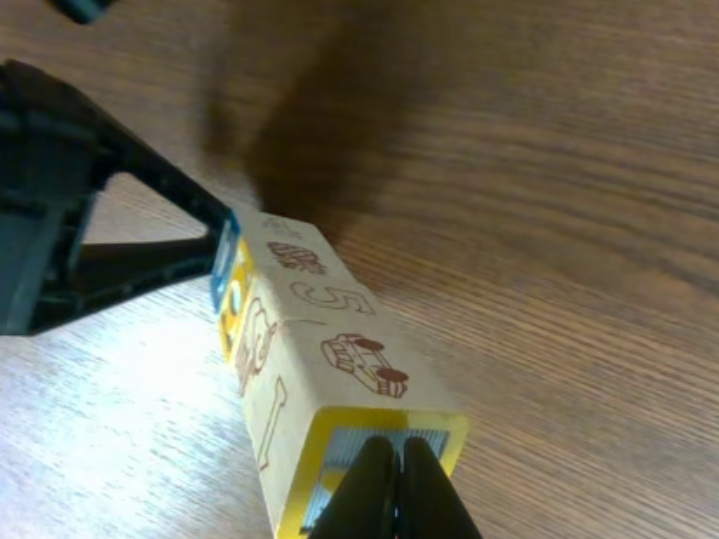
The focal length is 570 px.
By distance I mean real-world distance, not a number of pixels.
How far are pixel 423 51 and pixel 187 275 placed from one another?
0.358ft

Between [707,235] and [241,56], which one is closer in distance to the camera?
[707,235]

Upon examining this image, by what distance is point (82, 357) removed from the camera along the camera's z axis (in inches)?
10.59

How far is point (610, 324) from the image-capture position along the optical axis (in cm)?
16.6

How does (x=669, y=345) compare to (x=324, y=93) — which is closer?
(x=669, y=345)

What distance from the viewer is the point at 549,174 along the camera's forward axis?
0.17m

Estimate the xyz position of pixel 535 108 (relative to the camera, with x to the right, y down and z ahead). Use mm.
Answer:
(53, -49, 167)

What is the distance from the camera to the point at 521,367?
7.07 inches

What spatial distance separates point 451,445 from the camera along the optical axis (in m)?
0.11

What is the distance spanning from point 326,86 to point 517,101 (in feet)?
0.22

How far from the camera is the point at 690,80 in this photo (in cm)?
14.8

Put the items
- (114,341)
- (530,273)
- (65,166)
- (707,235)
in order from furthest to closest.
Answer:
(114,341), (530,273), (707,235), (65,166)

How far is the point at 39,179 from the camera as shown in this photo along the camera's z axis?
124 mm

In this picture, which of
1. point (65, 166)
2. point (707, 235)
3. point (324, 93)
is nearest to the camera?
point (65, 166)

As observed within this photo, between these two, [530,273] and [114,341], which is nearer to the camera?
[530,273]

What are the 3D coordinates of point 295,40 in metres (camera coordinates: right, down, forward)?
(-0.023, -0.081, 0.200)

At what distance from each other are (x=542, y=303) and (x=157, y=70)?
0.569 feet

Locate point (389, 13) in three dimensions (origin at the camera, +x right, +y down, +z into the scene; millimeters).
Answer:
(10, -85, 183)

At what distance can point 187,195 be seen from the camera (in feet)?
0.60

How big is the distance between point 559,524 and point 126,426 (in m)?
0.19

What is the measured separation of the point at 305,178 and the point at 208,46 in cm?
6.6

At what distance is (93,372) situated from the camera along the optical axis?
26.7cm

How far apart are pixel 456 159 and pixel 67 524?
26.5 cm
